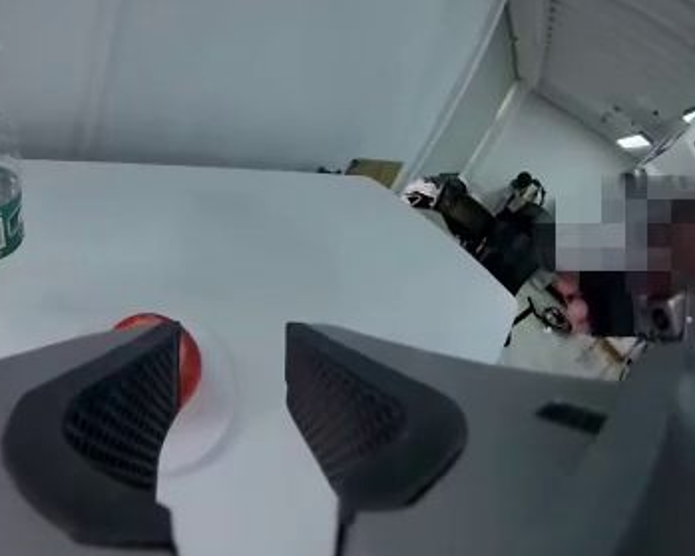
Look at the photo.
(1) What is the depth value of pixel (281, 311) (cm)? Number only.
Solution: 37.6
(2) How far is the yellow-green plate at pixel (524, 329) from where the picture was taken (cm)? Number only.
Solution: not visible
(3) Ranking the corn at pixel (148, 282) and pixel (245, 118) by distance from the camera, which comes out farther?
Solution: not in frame
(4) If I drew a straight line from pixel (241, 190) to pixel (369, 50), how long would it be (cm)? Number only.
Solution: 67.4
